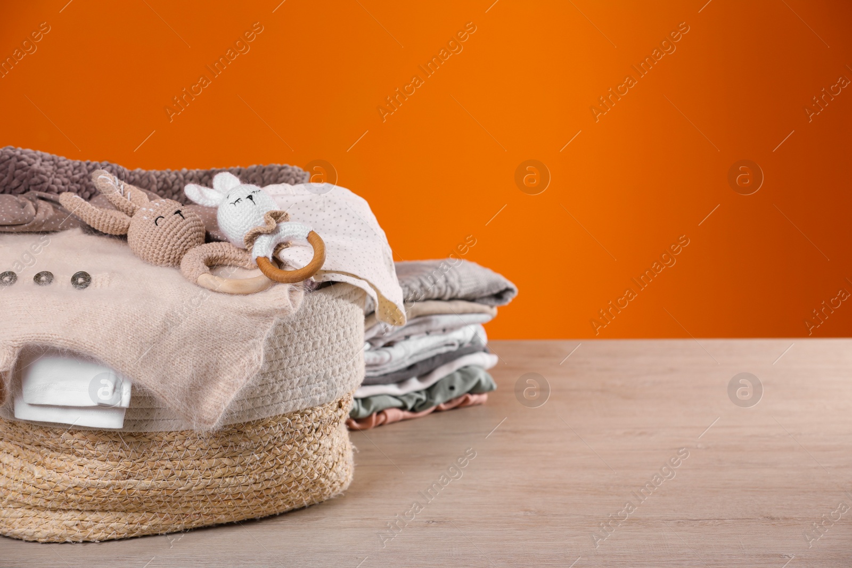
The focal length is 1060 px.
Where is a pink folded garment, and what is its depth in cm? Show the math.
Position in the image: (409, 414)
Edge pixels: (347, 425), (488, 396)
Apparent size = √((488 − 347)² + (425 − 396)²) = 144 px
Real size ≈ 12.0 cm
Distance from the camera = focal length × real size / apparent size = 1060 × 12.0 / 144 = 88.3 cm
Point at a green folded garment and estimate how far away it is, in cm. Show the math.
Position in the image: (429, 394)
Edge pixels: (349, 413), (492, 379)
Apparent size = √((492 − 349)² + (413 − 379)²) = 147 px
Real size ≈ 12.8 cm
Distance from the camera = focal length × real size / apparent size = 1060 × 12.8 / 147 = 92.3 cm
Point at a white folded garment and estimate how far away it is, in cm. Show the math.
Position in the image: (429, 377)
Edge pixels: (356, 397), (496, 355)
Apparent size = √((496 − 356)² + (397 − 355)²) = 146 px
Real size ≈ 12.7 cm
Distance from the camera = focal length × real size / apparent size = 1060 × 12.7 / 146 = 92.2 cm
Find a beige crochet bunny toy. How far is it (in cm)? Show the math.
Position in the image: (164, 234)
Edge pixels: (63, 193), (300, 280)
Apparent size = √((300 − 63)² + (280 − 193)²) = 252 px
Real size ≈ 16.3 cm
Distance from the camera = focal length × real size / apparent size = 1060 × 16.3 / 252 = 68.6 cm
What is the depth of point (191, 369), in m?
0.621
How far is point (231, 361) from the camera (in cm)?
62.7
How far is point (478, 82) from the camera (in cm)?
123.0
